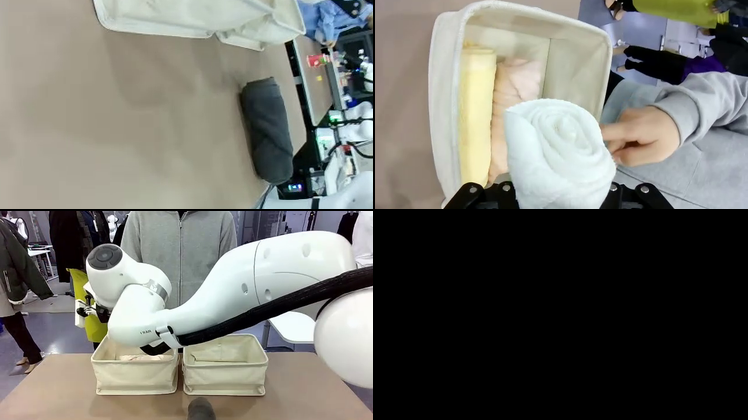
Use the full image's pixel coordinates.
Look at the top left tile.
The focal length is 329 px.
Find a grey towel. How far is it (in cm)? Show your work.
Position in the image: (267, 129)
Opposite edges: (256, 79), (279, 183)
Apparent span = sqrt((279 - 256)^2 + (183 - 79)^2) = 107 px
Actual span ≈ 21.1 cm
Depth = focal length * actual span / apparent span = 329 * 21.1 / 107 = 64.9 cm
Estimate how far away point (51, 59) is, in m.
0.282
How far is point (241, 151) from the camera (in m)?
0.608
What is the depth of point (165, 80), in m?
0.434
